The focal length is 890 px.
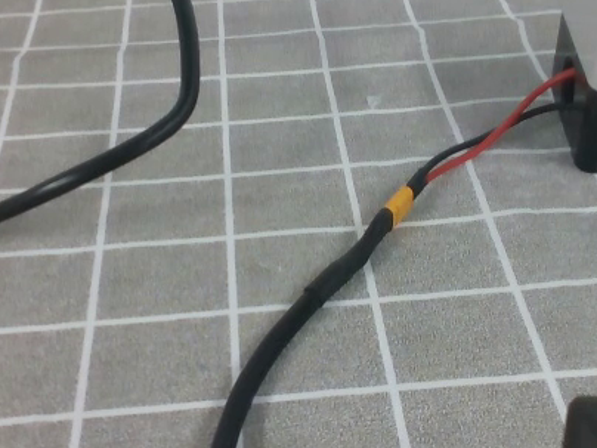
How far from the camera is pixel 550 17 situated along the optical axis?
455 mm

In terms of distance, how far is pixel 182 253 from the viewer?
32.9cm

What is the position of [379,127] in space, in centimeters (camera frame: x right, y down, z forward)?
(3.4, -4.1, 38.6)

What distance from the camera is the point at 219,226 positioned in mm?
340

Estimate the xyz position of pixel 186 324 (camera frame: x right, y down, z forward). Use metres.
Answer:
(-0.038, 0.034, 0.301)

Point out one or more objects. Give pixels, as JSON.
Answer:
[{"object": "black cable", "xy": [265, 367]}]

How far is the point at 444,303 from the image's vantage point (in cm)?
30.4

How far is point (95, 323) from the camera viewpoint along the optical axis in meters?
0.30

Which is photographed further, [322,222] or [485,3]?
[485,3]

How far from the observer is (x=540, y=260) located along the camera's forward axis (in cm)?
31.8

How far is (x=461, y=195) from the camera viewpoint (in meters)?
0.35

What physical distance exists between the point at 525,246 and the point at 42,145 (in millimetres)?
206

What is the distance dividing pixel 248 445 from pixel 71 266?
106 mm

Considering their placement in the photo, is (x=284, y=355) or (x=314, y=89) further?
(x=314, y=89)

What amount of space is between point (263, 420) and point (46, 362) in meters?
0.08

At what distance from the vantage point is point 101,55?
0.44m

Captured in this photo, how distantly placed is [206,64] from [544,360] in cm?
22.7

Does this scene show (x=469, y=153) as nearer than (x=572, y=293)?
No
